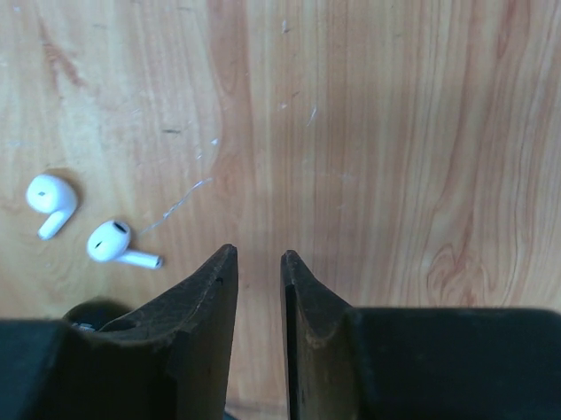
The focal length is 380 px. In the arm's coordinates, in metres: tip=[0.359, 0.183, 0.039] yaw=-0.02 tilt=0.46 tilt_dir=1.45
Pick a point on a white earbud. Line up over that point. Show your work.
White earbud: pixel (50, 194)
Where the gripper would land: (257, 230)
Error right in the picture ≈ -0.085 m
Error up in the picture ≈ 0.020 m
Picture right, in the arm's axes = (cos(yaw), sin(yaw)) = (cos(-0.02), sin(-0.02)) = (1.000, -0.020)
Picture up, in the arm's axes = (-sin(yaw), cos(yaw)) = (0.020, 1.000)
Move = error right × picture right + error up × picture up = -0.085 × (1.000, -0.020) + 0.020 × (0.020, 1.000) = (-0.085, 0.022) m
Goal = tip + move = (0.359, 0.183) + (-0.085, 0.022) = (0.274, 0.205) m
Distance to move = √((-0.085)² + 0.022²) = 0.088 m
Lined up already (within 0.02 m)? 0.088 ≥ 0.02, so no
